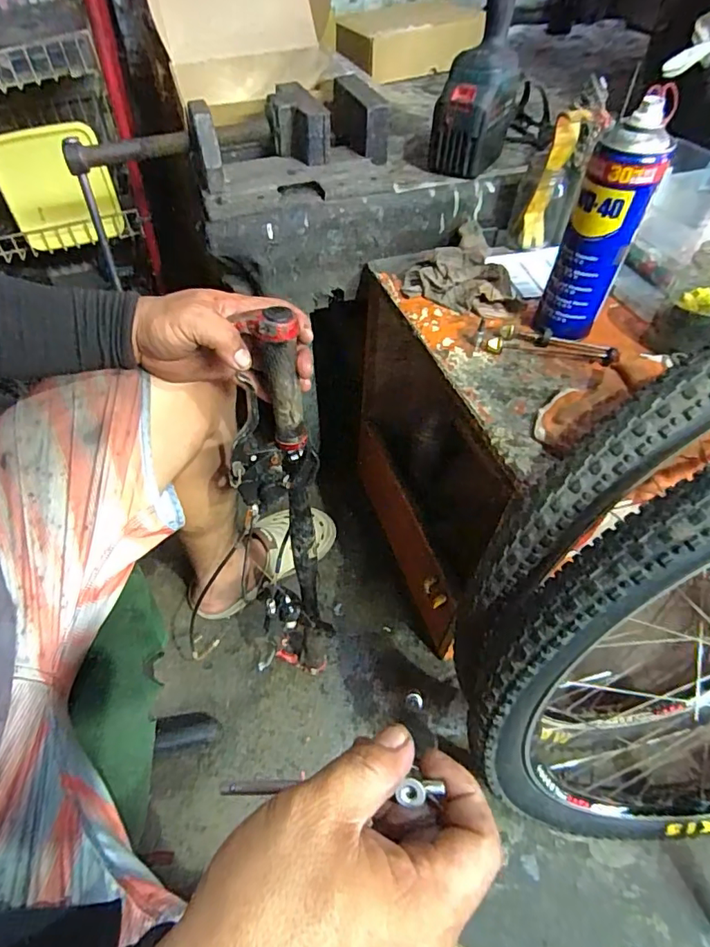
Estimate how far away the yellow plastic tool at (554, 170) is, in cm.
65.7
